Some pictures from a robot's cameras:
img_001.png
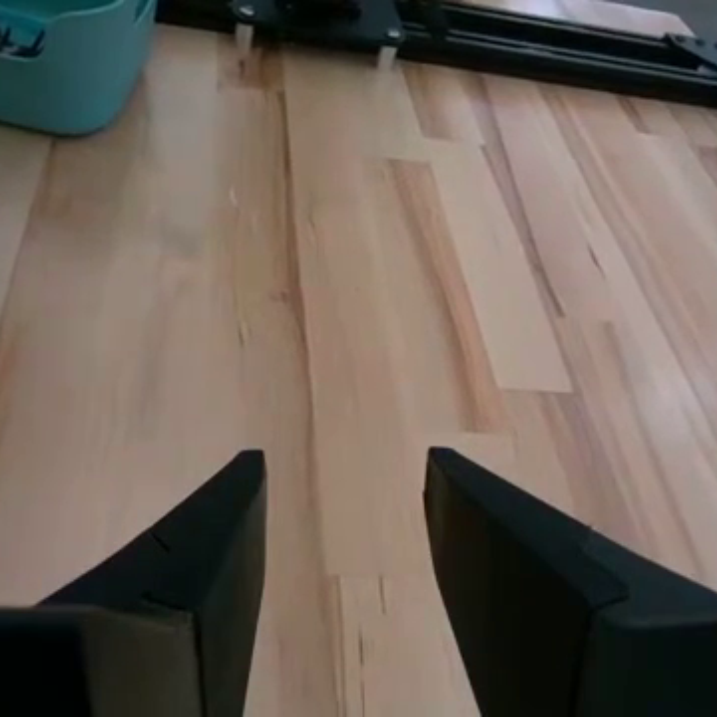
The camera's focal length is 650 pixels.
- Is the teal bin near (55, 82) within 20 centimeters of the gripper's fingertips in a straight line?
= no
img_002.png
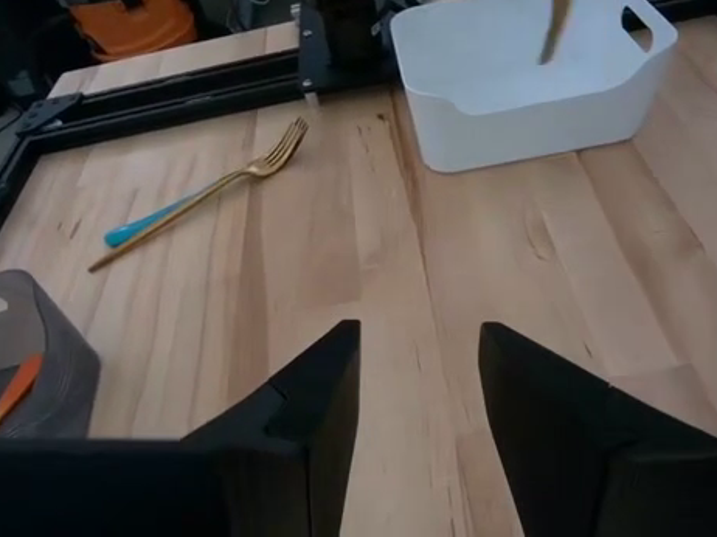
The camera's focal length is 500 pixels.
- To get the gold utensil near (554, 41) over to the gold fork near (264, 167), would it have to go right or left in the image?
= left
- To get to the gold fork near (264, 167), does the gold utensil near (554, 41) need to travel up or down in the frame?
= down
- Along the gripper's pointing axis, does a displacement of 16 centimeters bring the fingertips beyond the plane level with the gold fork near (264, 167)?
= no
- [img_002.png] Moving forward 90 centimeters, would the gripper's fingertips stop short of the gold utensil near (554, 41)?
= no
